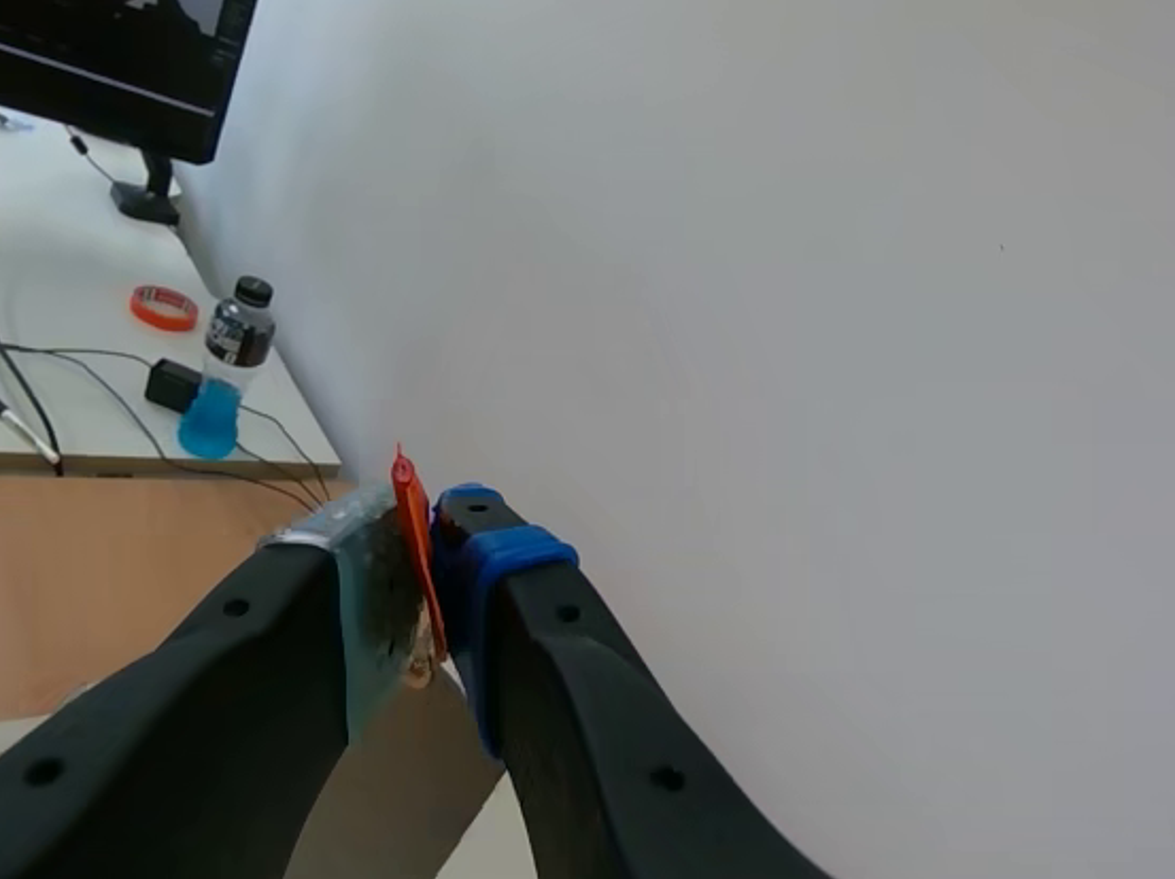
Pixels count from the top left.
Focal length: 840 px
- Picture the camera frozen in place: which way must the small blue bottle seen at (243,330) move to reach the horizontal centre of the image?
A) right
B) left
- A
- Is the blue liquid seen at (209,421) narrow enough to go between the gripper's fingers at their full opening of 10 centimetres?
A) No
B) Yes
- B
- Toward which side of the image, left or right, must the blue liquid seen at (209,421) move to be horizontally centred?
A) right
B) left
- A
